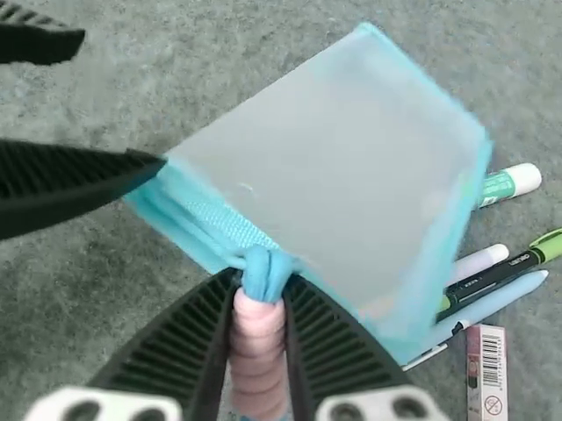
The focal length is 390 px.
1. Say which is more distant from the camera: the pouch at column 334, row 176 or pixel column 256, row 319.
pouch at column 334, row 176
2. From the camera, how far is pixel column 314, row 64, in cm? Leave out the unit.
28.2
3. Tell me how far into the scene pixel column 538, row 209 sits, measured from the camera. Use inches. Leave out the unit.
11.1
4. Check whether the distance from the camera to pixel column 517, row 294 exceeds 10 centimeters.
Yes
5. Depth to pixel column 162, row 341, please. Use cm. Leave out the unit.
9.2
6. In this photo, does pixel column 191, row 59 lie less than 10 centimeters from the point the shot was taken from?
No
